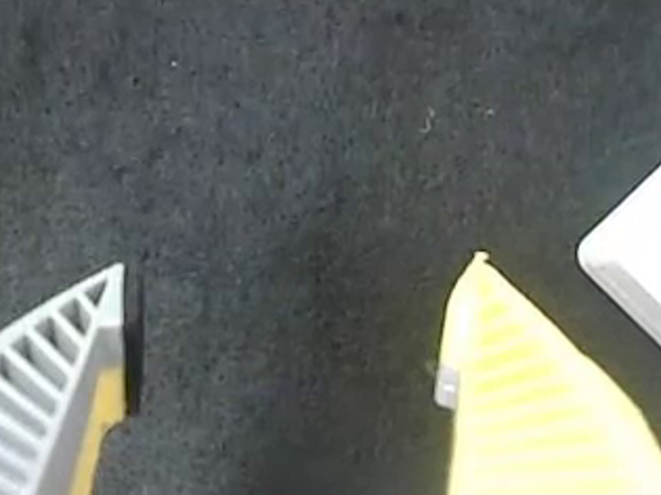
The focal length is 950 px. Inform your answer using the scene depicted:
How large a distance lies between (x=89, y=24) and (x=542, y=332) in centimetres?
9.4

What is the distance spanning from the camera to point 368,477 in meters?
0.160

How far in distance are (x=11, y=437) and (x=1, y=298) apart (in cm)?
7.0

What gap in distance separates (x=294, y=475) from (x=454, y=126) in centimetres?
6.3

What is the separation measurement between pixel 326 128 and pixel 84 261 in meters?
0.047

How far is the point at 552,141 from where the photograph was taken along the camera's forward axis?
0.166m

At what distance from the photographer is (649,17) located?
168mm

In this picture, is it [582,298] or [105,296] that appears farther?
[582,298]

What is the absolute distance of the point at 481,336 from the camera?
0.387 feet

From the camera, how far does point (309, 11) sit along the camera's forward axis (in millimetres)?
165

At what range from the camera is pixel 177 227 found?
0.162 meters

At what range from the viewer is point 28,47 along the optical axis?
0.162 meters

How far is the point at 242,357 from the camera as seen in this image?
161 mm

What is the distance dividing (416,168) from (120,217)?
51 mm

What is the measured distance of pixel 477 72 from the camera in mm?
166

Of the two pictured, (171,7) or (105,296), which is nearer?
(105,296)

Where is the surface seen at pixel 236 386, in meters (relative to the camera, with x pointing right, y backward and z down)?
(-0.016, -0.160, 0.023)

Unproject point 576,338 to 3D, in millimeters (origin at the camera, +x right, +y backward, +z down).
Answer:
(39, -164, 14)

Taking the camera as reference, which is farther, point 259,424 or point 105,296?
point 259,424

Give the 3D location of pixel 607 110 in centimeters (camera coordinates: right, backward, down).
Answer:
(4.6, -16.7, -2.3)
